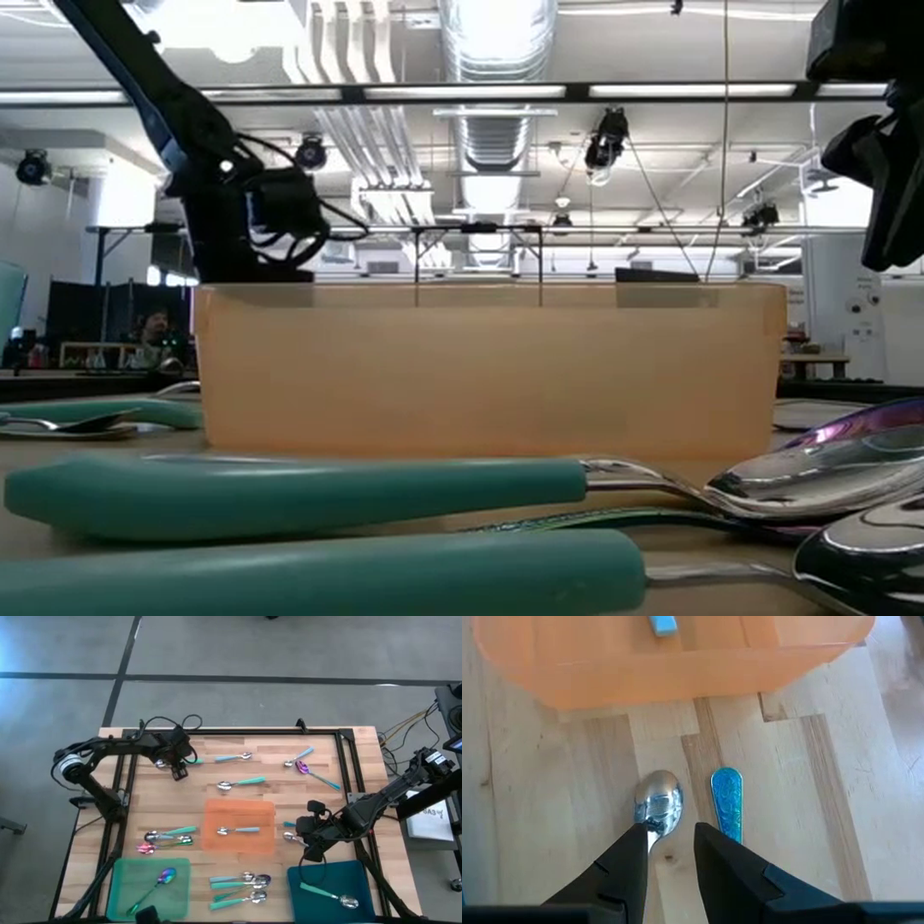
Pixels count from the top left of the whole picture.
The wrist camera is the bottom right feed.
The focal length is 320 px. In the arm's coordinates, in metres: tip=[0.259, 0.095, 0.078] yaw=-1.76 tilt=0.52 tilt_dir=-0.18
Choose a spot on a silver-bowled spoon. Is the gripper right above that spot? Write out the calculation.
Silver-bowled spoon: at (659, 800)
Going straight down, the gripper lands at: (666, 838)
Offset right in the picture ≈ -0.005 m
Offset up in the picture ≈ 0.024 m
Picture right, in the arm's axes = (cos(yaw), sin(yaw)) = (cos(-1.76), sin(-1.76)) = (-0.188, -0.982)
Picture up, in the arm's axes = (-sin(yaw), cos(yaw)) = (0.982, -0.188)
Move = offset right × picture right + offset up × picture up = -0.005 × (-0.188, -0.982) + 0.024 × (0.982, -0.188) = (0.025, 0.000) m
Goal = tip + move = (0.259, 0.095) + (0.025, 0.000) = (0.284, 0.095) m
Distance to move = √(0.025² + 0.000²) = 0.025 m
Lined up (within 0.02 m)? 0.025 ≥ 0.02, so no
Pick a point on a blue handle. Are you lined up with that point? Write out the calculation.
Blue handle: at (726, 803)
Going straight down, the gripper lands at: (666, 838)
Offset right in the picture ≈ 0.037 m
Offset up in the picture ≈ 0.022 m
Picture right, in the arm's axes = (cos(yaw), sin(yaw)) = (cos(-1.76), sin(-1.76)) = (-0.188, -0.982)
Picture up, in the arm's axes = (-sin(yaw), cos(yaw)) = (0.982, -0.188)
Move = offset right × picture right + offset up × picture up = 0.037 × (-0.188, -0.982) + 0.022 × (0.982, -0.188) = (0.015, -0.040) m
Goal = tip + move = (0.259, 0.095) + (0.015, -0.040) = (0.274, 0.055) m
Distance to move = √(0.015² + (-0.040)²) = 0.043 m
Lined up (within 0.02 m)? 0.043 ≥ 0.02, so no
